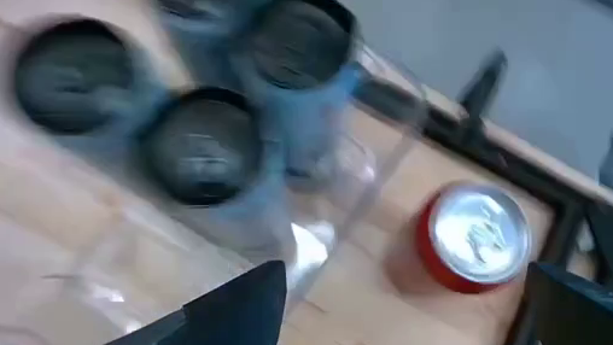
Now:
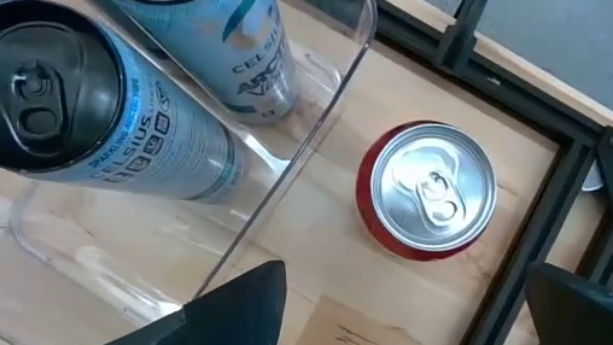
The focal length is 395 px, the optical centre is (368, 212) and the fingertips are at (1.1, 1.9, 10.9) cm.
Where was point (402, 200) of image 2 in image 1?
[456, 242]
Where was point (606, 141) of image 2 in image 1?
[595, 208]
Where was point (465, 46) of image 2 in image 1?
[477, 130]
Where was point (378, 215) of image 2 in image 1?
[436, 252]
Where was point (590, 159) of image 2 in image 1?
[582, 221]
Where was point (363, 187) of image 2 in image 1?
[423, 233]
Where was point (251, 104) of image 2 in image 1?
[310, 170]
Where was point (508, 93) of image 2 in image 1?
[513, 168]
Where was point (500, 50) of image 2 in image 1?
[501, 132]
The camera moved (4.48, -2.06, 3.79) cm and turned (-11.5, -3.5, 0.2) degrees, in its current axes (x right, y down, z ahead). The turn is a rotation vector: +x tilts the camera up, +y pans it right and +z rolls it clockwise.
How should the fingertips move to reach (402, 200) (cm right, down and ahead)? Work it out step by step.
Match in image 1: (456, 242)
Lens distortion: small
Without the rotation = (456, 242) rotated by (11.5, 3.5, -0.2) degrees = (482, 162)
Disparity in x = 482 - 402 = 80 px
Pixels from centre = 482 - 368 = 114 px
Depth = (focal length * move right - pixels from centre * move ahead) / disparity = (395 * 4.48 - 114 * 3.79) / 80 = (1769.6 - 432.06) / 80 = 1337.54 / 80 = 16.7 cm
Right of the camera = (x - centre x) * depth / focal length = (402 - 368) * 16.7 / 395 = 1.4 cm
Down from the camera = (y - centre y) * depth / focal length = (200 - 212) * 16.7 / 395 = -0.5 cm
From the fingertips = (right, down, depth) - fingertips = (1.4, -0.5, 16.7) - (1.1, 1.9, 10.9) = (0.3, -2.4, 5.8) cm
If I closed now, would that point be between the fingertips? no
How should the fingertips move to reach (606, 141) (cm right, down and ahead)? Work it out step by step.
Match in image 1: (595, 208)
Lens distortion: small
Without the rotation = (595, 208) rotated by (11.5, 3.5, -0.2) degrees = (634, 125)
Disparity in x = 634 - 606 = 28 px
Pixels from centre = 634 - 368 = 266 px
Depth = (focal length * move right - pixels from centre * move ahead) / disparity = (395 * 4.48 - 266 * 3.79) / 28 = (1769.6 - 1008.14) / 28 = 761.46 / 28 = 27.2 cm
Right of the camera ~ 16.6 cm
Down from the camera ~ -4.9 cm
From the fingertips = (right, down, depth) - fingertips = (16.6, -4.9, 27.2) - (1.1, 1.9, 10.9) = (15.5, -6.8, 16.3) cm
If I closed now, would that point be between the fingertips? no
